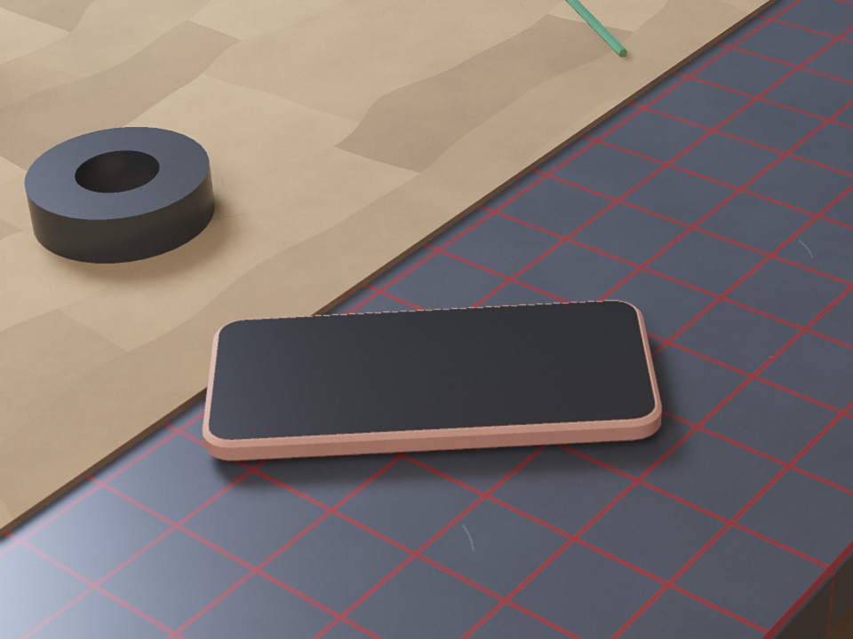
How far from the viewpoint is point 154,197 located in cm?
69.8

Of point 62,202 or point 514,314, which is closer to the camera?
point 514,314

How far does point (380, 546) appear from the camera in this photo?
56.6 centimetres

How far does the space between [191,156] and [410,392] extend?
0.164 m

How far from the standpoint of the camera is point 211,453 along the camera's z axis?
599mm

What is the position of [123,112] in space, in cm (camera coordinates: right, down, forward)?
(-12.7, -8.7, 79.5)

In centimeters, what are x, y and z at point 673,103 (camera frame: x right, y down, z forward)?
(10.2, -8.9, 78.5)

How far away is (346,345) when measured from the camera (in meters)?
0.633

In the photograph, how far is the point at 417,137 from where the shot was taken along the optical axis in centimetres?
76.6

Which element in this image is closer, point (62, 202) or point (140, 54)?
point (62, 202)

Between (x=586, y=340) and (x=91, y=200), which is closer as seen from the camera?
(x=586, y=340)

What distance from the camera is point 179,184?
706mm

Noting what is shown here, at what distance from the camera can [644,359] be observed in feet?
2.031

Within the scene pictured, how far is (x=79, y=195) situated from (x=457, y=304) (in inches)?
5.84

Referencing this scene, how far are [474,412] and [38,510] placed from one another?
0.456 feet

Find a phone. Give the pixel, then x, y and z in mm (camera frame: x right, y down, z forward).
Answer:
[430,381], at (1, 20, 615)

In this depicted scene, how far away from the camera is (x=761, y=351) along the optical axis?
0.639 metres
